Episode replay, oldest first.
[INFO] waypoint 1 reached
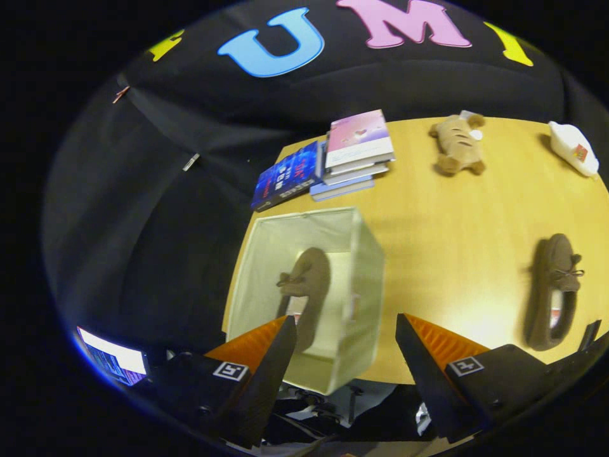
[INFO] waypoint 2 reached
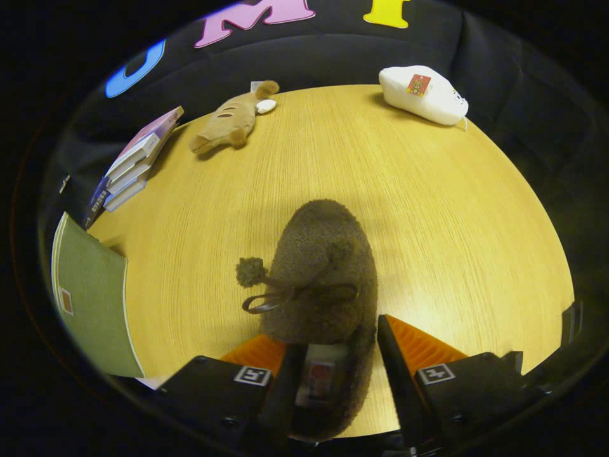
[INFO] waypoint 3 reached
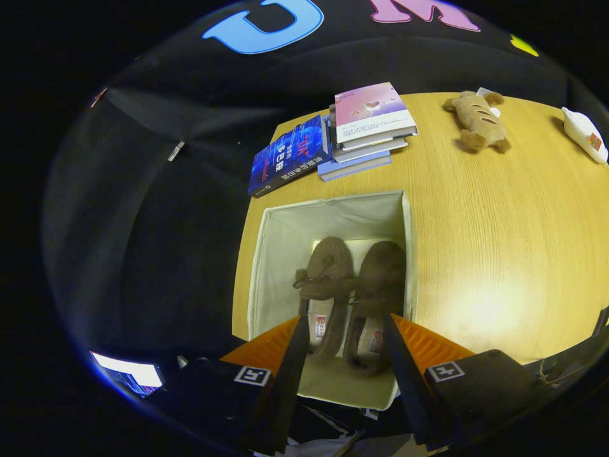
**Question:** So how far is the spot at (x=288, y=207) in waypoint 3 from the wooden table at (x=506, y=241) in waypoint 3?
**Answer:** 14.4 in

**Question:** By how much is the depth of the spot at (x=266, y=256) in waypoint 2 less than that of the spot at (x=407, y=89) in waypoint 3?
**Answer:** 9.4 in

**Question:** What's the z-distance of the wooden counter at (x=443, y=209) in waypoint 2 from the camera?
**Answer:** 8.0 in

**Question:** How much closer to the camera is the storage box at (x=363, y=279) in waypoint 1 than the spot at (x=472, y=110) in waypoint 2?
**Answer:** 8.2 in

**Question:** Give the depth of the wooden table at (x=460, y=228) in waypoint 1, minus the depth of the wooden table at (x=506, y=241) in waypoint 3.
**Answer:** 3.6 in

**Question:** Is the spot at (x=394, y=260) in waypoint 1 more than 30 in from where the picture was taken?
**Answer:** no

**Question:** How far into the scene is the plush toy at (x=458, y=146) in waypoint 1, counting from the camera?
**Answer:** 13.2 in

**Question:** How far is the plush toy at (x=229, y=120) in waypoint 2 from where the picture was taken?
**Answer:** 12.5 in

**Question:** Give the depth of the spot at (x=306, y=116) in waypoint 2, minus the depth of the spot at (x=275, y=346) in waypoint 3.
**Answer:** 10.4 in

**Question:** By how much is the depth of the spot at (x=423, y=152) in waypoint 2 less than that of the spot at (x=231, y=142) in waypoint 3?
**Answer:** 23.4 in

